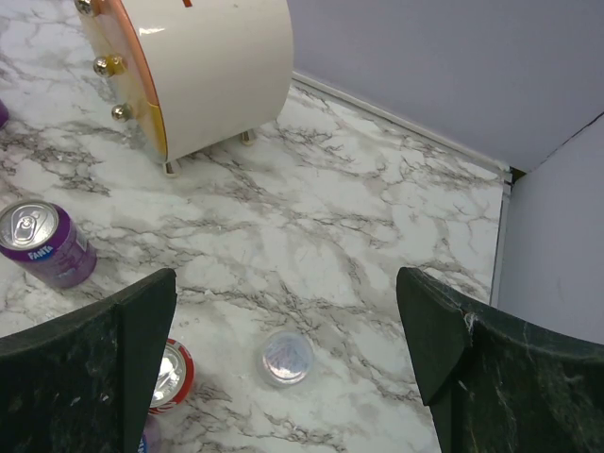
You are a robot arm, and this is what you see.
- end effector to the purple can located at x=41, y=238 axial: 0.136 meters
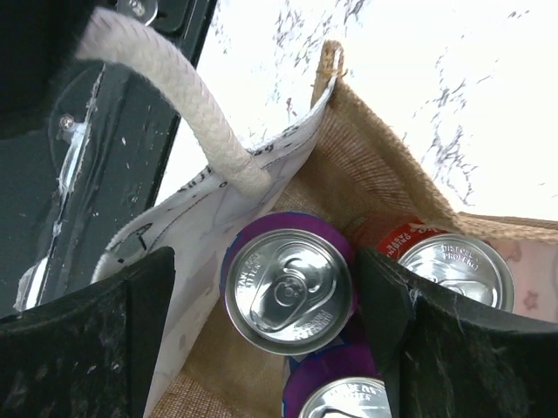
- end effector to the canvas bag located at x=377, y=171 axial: 0.028 meters
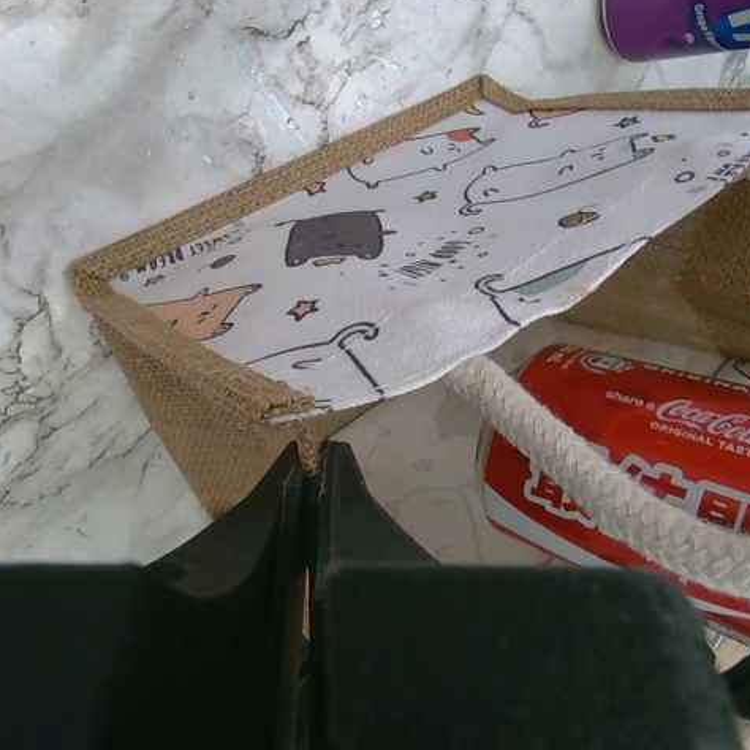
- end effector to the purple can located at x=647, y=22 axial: 0.261 meters
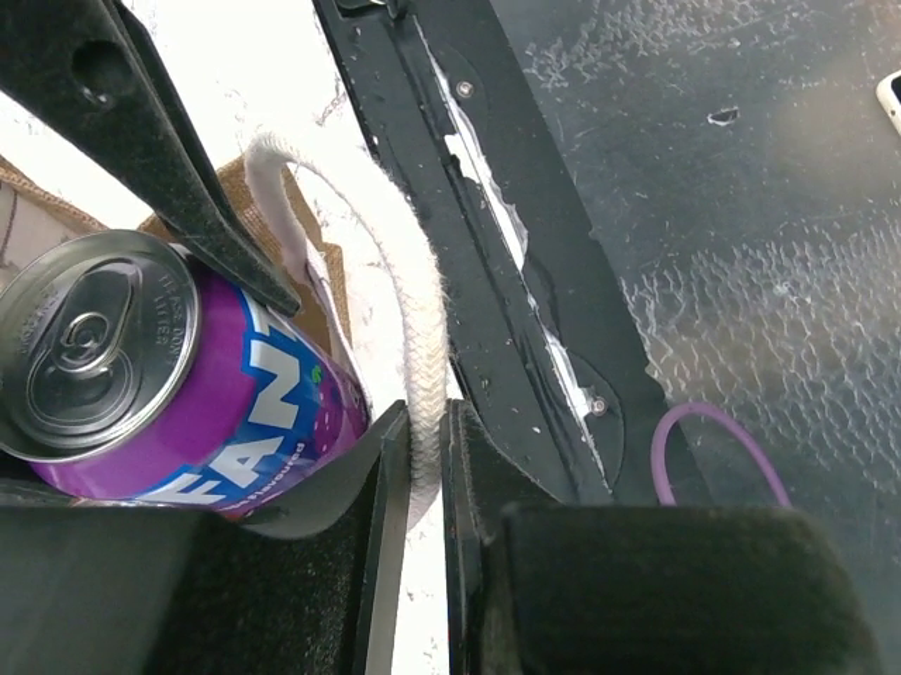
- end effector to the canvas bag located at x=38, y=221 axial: 0.110 meters
